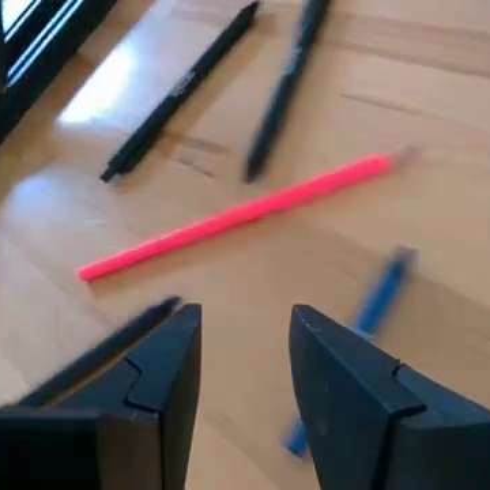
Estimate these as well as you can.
Q: How far do I shift left or right to line up with the red pencil at (374, 164)? Report lengths in meters.
A: right by 0.057
Q: How far do I shift left or right to line up with the black pen at (139, 143)? Report lengths in meters.
A: left by 0.048
Q: In the wrist cam, what up/down offset separates the end effector's pointing axis from the black pen at (139, 143)? Report lengths in meters.
A: up by 0.028
Q: Suppose you drive the end effector forward by 0.2 meters. Would you still come up short of the black pen at (139, 143)? Yes or no?
A: no
Q: According to the camera on the gripper, do we move up or down to point at the red pencil at (374, 164)?
A: up
